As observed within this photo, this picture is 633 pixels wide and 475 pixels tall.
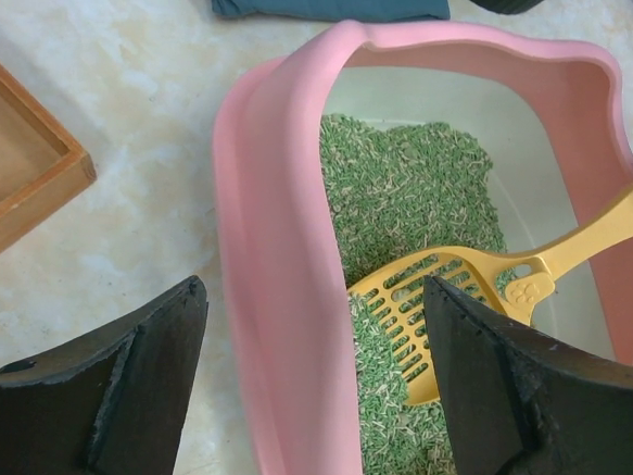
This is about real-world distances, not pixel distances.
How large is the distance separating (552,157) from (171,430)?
1.103 ft

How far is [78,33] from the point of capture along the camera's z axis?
0.295 m

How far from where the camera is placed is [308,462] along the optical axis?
7.56 inches

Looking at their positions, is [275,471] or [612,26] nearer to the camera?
[275,471]

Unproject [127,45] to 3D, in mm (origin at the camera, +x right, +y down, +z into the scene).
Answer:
(-139, -141, 306)

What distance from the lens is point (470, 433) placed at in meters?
0.105

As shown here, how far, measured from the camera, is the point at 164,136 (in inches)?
11.93

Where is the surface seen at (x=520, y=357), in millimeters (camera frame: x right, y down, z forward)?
(39, 23, 80)

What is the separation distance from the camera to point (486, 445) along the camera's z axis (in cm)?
9.4

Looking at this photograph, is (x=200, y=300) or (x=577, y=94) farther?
(x=577, y=94)

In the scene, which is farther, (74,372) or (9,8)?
(9,8)

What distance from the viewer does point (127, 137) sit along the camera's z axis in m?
0.293

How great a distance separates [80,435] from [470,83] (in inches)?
13.40

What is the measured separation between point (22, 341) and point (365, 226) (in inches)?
9.32

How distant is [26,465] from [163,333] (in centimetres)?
4.7

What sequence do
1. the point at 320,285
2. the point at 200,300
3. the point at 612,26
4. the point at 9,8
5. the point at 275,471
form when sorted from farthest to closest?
the point at 612,26 > the point at 9,8 > the point at 275,471 > the point at 320,285 > the point at 200,300

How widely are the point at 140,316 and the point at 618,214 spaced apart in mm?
269

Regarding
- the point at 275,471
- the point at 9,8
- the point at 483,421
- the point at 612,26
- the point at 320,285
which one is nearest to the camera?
the point at 483,421

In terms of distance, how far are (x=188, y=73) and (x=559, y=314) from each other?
352 mm

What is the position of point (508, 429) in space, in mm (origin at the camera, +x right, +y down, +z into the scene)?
(38, 38, 84)

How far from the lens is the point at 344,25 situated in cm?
18.9

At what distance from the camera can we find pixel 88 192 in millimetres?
277

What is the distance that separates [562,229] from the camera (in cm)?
33.7
